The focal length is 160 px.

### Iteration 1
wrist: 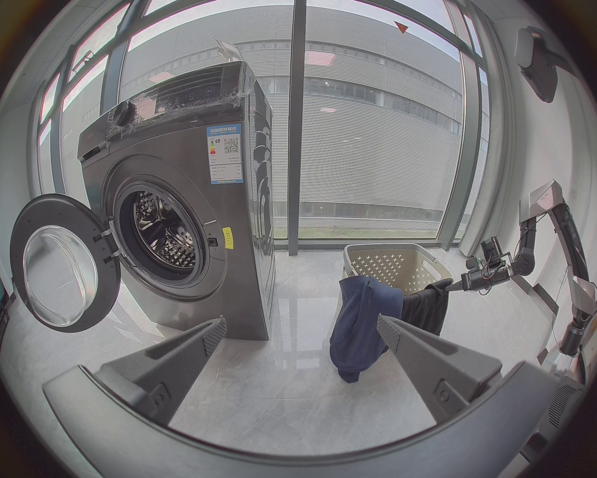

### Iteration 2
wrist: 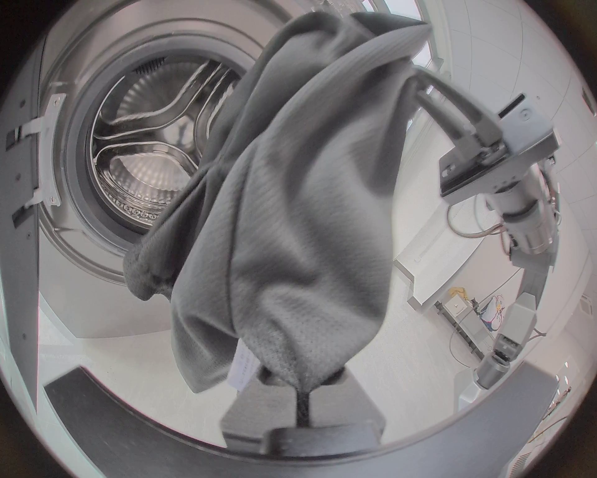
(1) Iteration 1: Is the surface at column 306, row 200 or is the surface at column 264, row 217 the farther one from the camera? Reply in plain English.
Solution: The surface at column 306, row 200, it's more distant.
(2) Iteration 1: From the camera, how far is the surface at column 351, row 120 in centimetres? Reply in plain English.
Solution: The depth is 88.6 cm.
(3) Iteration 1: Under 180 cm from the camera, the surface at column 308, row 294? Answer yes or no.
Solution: yes
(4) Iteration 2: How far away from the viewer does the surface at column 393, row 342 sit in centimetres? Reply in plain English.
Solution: It's 83.9 cm away.
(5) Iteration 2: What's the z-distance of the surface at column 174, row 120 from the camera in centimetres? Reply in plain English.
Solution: It's about 28.2 cm away.
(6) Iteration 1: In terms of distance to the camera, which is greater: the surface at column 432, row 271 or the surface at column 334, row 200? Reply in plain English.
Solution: I'd go with the surface at column 334, row 200.
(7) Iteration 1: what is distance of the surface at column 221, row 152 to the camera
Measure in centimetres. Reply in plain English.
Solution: The camera is 26.4 cm from the surface at column 221, row 152.
